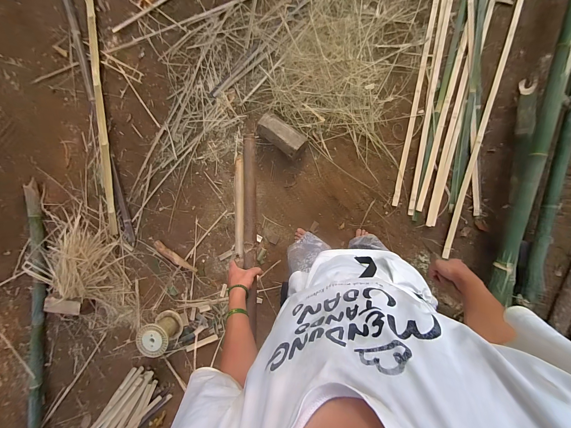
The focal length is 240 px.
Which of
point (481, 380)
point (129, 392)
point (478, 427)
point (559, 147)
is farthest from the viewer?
point (129, 392)

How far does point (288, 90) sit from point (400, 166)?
2.605ft

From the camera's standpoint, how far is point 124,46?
158.3 centimetres

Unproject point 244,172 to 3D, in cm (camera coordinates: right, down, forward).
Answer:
(-12.9, -12.8, 75.6)

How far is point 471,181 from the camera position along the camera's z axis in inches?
51.55

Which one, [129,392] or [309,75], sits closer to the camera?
[309,75]

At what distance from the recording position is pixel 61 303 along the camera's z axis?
164.5 centimetres

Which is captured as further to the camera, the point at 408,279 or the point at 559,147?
the point at 559,147

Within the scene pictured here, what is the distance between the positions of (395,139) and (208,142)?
1123mm

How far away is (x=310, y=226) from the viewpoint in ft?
4.768

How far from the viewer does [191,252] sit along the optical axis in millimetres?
1574

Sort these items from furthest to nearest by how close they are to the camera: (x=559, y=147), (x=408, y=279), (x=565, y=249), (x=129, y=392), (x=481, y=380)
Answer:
(x=129, y=392), (x=565, y=249), (x=559, y=147), (x=408, y=279), (x=481, y=380)

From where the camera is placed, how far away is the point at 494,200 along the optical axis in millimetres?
1296

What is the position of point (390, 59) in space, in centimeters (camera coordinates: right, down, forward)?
(59.3, -87.0, 136.6)

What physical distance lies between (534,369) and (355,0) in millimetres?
1793

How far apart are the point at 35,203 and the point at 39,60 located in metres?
0.994

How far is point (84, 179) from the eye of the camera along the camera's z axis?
1.668m

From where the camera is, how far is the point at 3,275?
1890mm

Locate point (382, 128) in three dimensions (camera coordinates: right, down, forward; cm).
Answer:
(55.6, -49.0, 138.5)

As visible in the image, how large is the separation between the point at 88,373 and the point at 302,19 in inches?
110.32

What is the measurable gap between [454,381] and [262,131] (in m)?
1.397

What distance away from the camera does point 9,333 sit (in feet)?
6.135

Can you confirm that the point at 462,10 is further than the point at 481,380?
Yes
